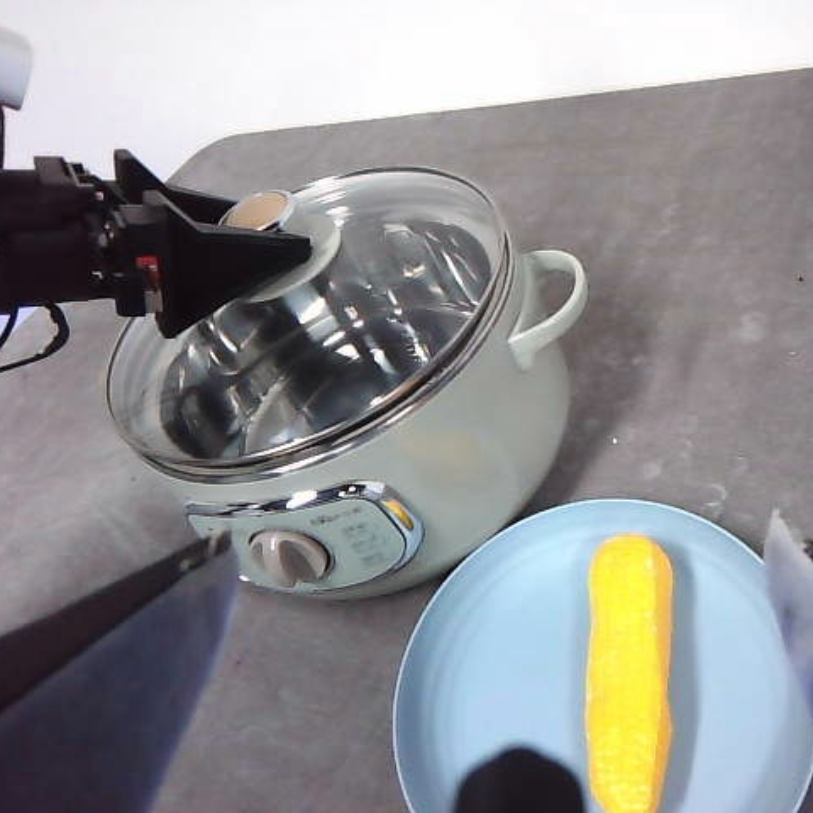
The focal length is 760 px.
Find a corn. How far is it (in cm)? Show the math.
Location: (625, 669)
Edge pixels: (587, 672), (670, 674)
Size in the image = sqrt((670 - 587)**2 + (674 - 672)**2) = 83 px
Physical size ~ 3.7 cm
Depth = focal length * physical size / size in the image = 760 * 3.7 / 83 = 33.9 cm
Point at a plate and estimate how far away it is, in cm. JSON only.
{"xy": [478, 676], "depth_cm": 39.7}
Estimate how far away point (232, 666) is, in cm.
45.3
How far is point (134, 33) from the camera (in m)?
0.928
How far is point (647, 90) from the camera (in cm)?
77.2
